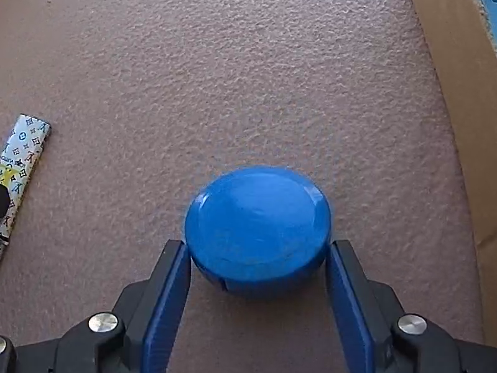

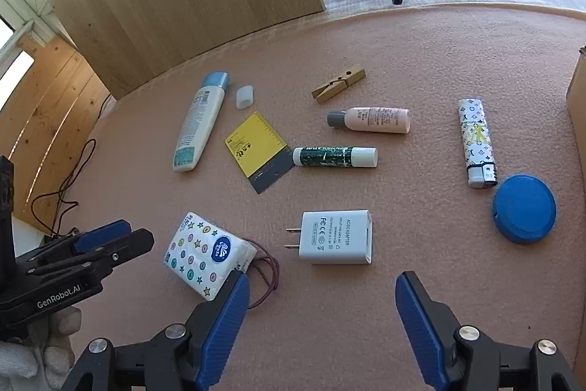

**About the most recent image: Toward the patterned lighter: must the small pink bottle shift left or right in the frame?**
right

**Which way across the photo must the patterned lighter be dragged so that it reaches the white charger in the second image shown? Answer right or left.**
left

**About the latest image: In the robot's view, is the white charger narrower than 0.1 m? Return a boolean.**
True

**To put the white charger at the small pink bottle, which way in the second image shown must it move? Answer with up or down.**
up

